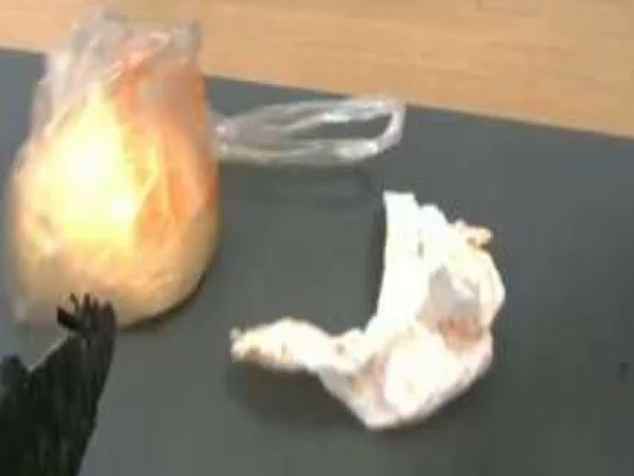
Input: How far into the scene is the crumpled tissue at pixel 389,330, counting from the camera?
Output: ~206 millimeters.
Input: How far into the scene is pixel 504,16, counting from the camera?
Output: ~409 millimeters.
Input: Can you estimate how far the crumpled tissue at pixel 389,330 is from pixel 202,263?
Output: ~79 millimeters.
Input: I'd like to know how much farther pixel 234,311 is than pixel 456,466 from where the camera is.
Output: ~43 millimeters.
Input: hey which is further back, pixel 289,2 or pixel 108,132
Output: Pixel 289,2.
Input: Next, the distance between pixel 504,16 and pixel 234,311.
Output: ~242 millimeters.
Input: Pixel 153,340 from pixel 289,2, distance?
Output: ~249 millimeters.
Input: I'd like to know the distance between pixel 456,466 and pixel 108,132.
Output: ~138 millimeters.
